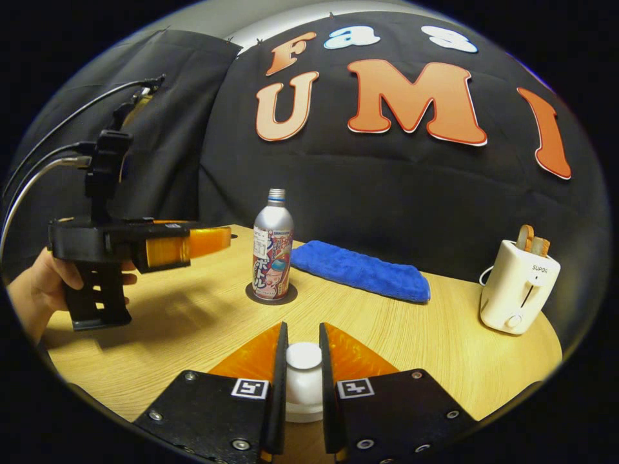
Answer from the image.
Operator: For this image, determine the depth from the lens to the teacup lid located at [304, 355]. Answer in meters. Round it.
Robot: Along the camera's viewing axis, the teacup lid located at [304, 355] is 0.11 m out.
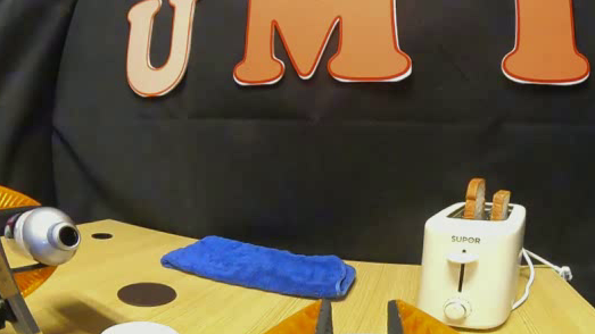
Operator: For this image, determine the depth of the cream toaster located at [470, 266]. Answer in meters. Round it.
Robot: Along the camera's viewing axis, the cream toaster located at [470, 266] is 0.36 m out.
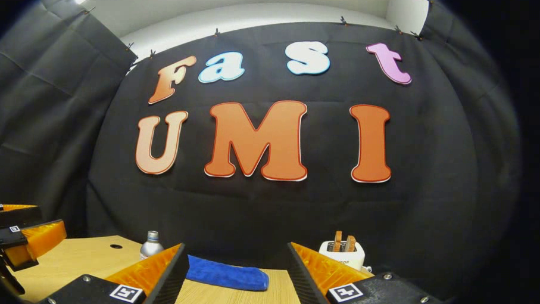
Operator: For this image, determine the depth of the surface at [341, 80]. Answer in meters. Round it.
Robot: Along the camera's viewing axis, the surface at [341, 80] is 0.64 m out.
